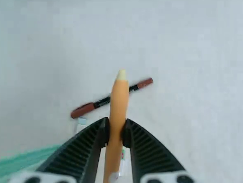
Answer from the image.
* **range the orange pen @ (117,102) to the spot at pixel (107,32):** 9 inches
* **3D dist the spot at pixel (123,99) to the spot at pixel (203,2):** 11 inches
* **camera-to-spot at pixel (163,181) distance:** 3 inches
* **the orange pen @ (117,102) depth from viewpoint:** 5 inches
